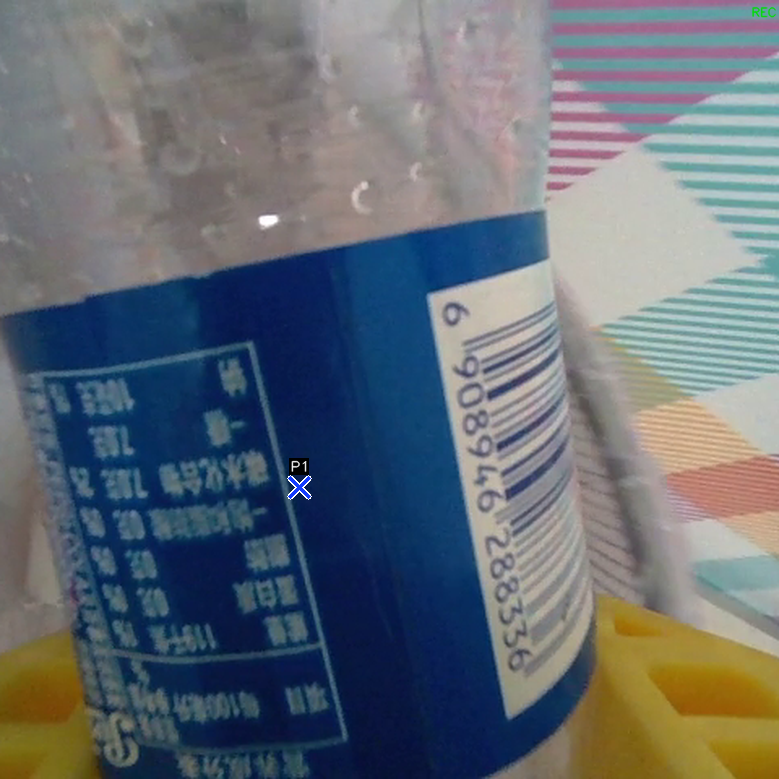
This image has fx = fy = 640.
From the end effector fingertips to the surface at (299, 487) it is 47 millimetres.
